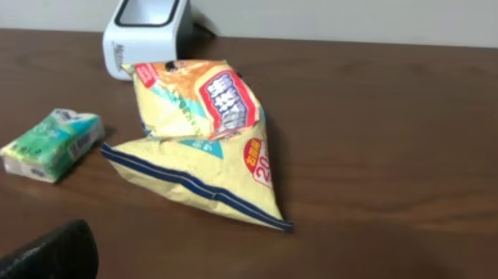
Is the scanner less than 90 centimetres from the gripper's fingertips? Answer in JSON.
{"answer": true}
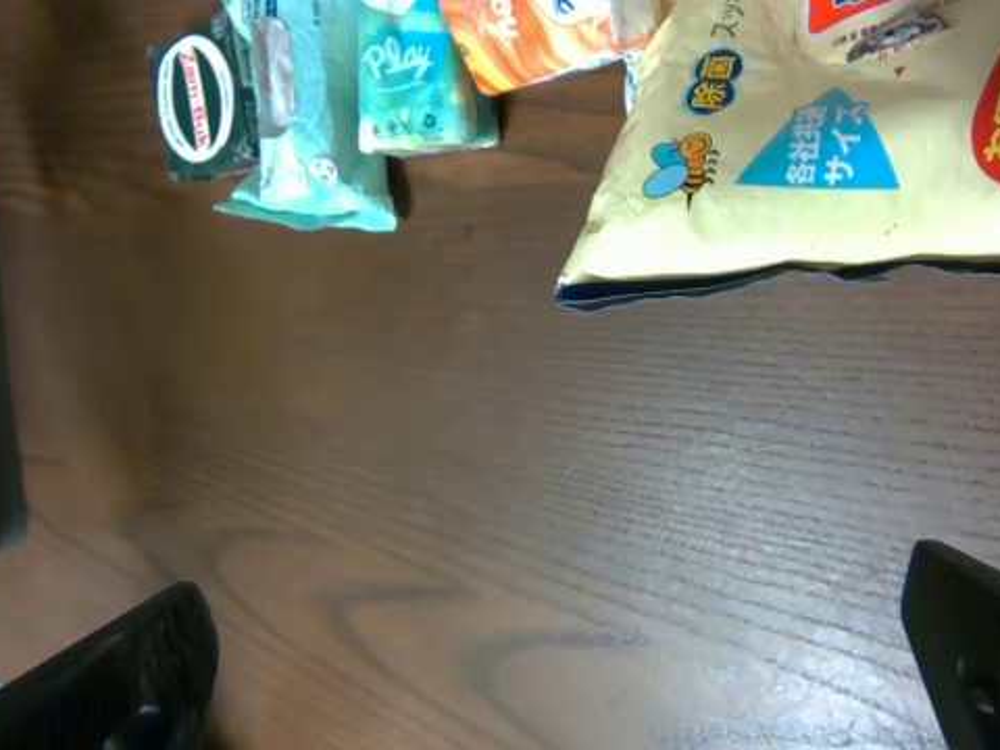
Is the snack bag near x=857, y=155 less than 6 centimetres from the gripper's fingertips? Answer in JSON.
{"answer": false}
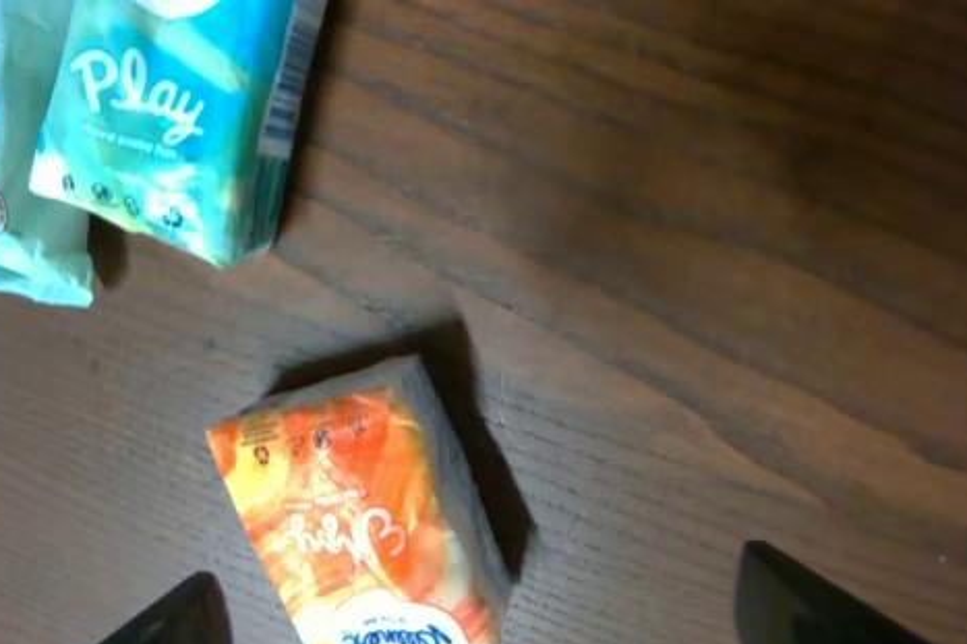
Is the teal pack near x=189, y=114 less than 27 centimetres from the gripper's fingertips? Answer in JSON.
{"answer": true}
